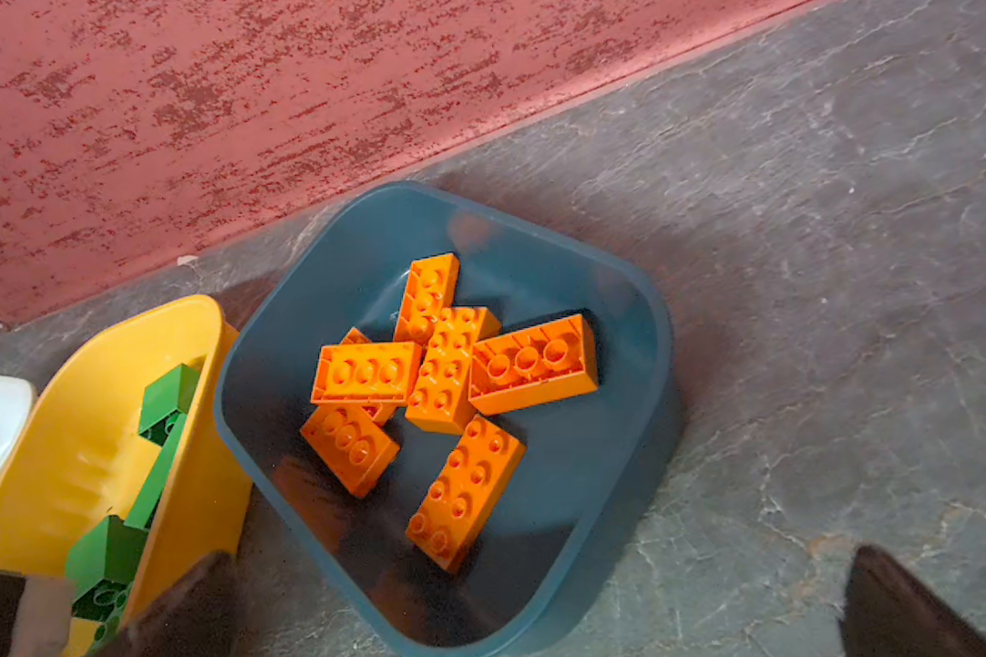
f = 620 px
Based on the image, should the gripper go right or left to steer clear of the dark teal-blue rounded plastic tub located at (498, 599)?
[1] left
[2] right
2
Down or up in the picture: which way must the dark teal-blue rounded plastic tub located at (498, 599) go to end up at the orange lego located at (473, 480)?
[1] down
[2] up
2
Is the orange lego located at (473, 480) to the right or left of the gripper in the image?
[1] left
[2] right
1
